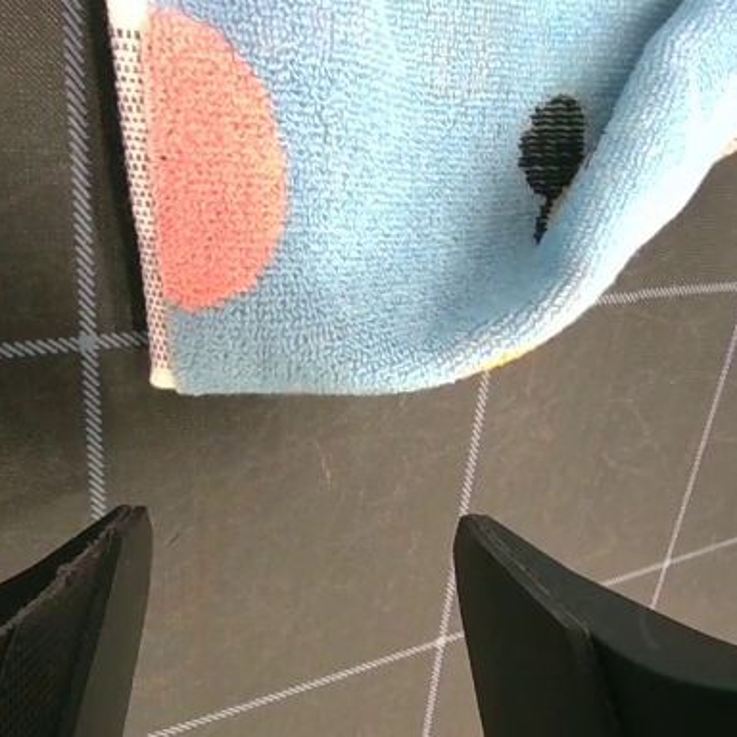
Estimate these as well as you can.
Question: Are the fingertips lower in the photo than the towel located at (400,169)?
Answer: yes

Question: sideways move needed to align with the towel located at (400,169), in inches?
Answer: right by 0.8

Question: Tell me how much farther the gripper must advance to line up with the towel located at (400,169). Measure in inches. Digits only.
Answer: 2.4

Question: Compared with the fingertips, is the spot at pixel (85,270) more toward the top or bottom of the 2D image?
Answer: top

